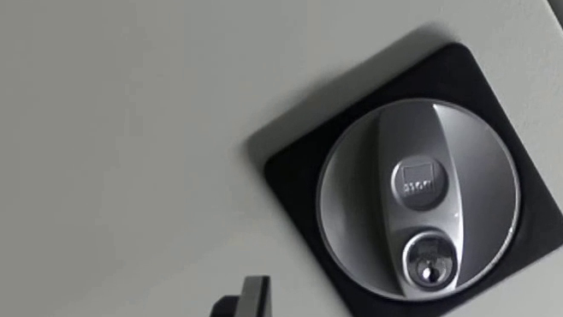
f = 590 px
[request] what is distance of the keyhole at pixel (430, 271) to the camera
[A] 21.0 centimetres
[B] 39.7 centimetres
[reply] [A] 21.0 centimetres
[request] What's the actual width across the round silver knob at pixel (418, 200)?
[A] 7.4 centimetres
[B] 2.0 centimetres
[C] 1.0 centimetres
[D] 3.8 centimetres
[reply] [A] 7.4 centimetres
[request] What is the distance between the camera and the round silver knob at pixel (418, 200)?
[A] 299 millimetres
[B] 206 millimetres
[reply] [B] 206 millimetres
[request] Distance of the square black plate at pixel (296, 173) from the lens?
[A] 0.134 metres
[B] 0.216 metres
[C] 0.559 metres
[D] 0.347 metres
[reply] [B] 0.216 metres
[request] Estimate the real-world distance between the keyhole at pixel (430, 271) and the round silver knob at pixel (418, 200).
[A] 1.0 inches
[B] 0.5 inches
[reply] [A] 1.0 inches
